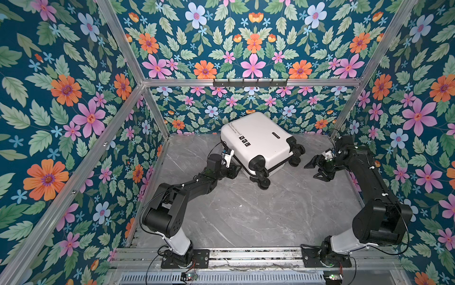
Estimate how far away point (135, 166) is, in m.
0.931
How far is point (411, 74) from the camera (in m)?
0.693
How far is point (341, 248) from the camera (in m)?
0.602
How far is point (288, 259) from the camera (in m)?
0.762
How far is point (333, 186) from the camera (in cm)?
97.6
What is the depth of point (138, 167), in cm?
95.4
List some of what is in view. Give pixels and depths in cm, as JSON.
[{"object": "white hard-shell suitcase", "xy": [257, 142], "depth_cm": 90.1}, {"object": "aluminium base rail", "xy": [127, 258], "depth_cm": 76.5}]
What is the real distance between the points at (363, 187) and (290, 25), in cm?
70.9
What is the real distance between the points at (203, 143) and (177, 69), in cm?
46.7
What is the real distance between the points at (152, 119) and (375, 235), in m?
1.187
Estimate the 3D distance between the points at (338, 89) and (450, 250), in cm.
81.3
